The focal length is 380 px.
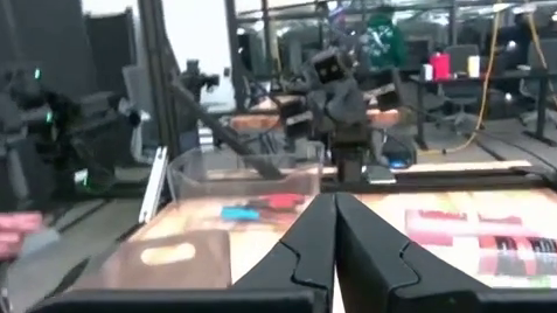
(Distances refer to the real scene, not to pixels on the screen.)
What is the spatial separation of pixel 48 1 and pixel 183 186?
10.217 ft

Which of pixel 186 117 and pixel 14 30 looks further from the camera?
pixel 14 30

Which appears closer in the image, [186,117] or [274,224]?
[274,224]

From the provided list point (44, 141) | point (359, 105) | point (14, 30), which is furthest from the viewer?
point (14, 30)

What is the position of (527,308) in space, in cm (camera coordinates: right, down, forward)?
(2.3, 1.4, 3.3)

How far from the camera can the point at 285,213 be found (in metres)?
0.609

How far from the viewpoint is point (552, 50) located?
12.582 ft

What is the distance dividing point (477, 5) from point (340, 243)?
4.827 meters

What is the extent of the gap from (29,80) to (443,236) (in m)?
0.750

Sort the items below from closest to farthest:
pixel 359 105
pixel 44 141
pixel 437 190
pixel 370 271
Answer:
pixel 370 271 → pixel 359 105 → pixel 437 190 → pixel 44 141

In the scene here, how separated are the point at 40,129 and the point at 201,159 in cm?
32.3

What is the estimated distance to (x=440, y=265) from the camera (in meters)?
0.064

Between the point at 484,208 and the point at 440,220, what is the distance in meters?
0.278

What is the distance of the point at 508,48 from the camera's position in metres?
4.043

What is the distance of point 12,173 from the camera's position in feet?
2.432

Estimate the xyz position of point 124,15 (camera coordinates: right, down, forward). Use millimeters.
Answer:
(-1454, -1334, 3676)

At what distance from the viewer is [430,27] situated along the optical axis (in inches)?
164.29

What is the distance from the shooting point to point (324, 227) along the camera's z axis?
0.268ft

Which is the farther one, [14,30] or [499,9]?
[499,9]

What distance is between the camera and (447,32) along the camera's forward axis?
4.142 meters

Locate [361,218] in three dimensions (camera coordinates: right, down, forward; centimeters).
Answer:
(1.9, 1.4, 8.6)

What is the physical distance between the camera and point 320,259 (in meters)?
0.068

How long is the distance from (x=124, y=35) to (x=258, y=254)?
367.9cm
